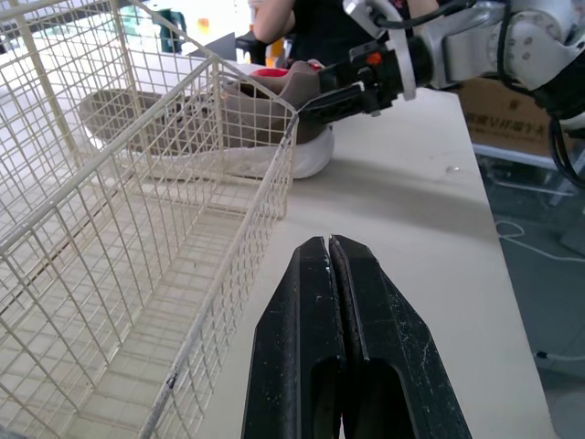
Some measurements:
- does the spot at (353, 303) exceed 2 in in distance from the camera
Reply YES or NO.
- YES
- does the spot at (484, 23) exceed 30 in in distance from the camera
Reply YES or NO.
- NO
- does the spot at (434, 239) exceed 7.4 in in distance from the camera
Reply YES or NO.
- YES
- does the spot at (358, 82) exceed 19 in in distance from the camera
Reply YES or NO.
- NO
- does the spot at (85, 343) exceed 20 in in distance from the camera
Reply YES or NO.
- NO
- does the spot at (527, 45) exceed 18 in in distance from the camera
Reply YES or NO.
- NO
